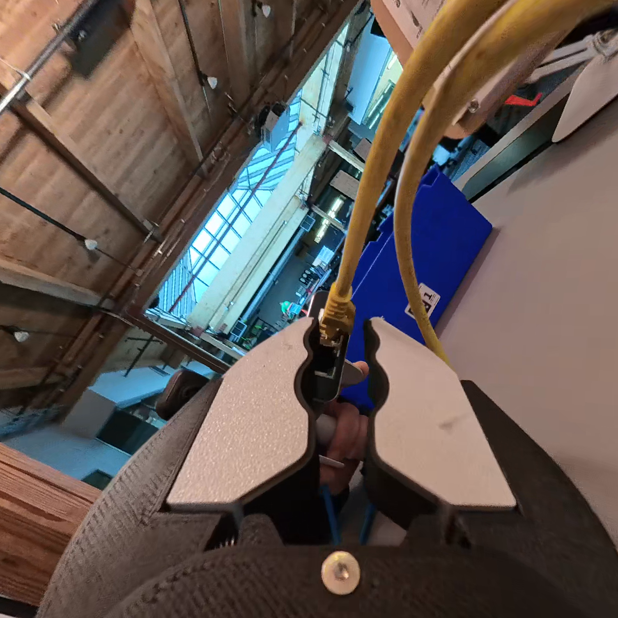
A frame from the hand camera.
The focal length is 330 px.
The point at (x=560, y=410) is how far from the point at (x=615, y=349) in m?
Answer:
Straight line: 0.041 m.
Identify whichever of the point at (x=561, y=164) and the point at (x=509, y=118) lies farther from the camera.
Answer:
The point at (x=509, y=118) sits farther back.
Between the point at (x=145, y=48) and the point at (x=560, y=410), what's closest to the camera?
Answer:
The point at (x=560, y=410), I think.
If I'm looking through this camera, how far away is the point at (x=615, y=349) in m?
Answer:
That's 0.151 m.
Could you check which is nearer to the camera, the point at (x=550, y=159) or the point at (x=300, y=341)?
Answer:
The point at (x=300, y=341), it seems.
distance from the point at (x=561, y=164) to the point at (x=300, y=341) in m?
Answer:
Close to 0.377 m.
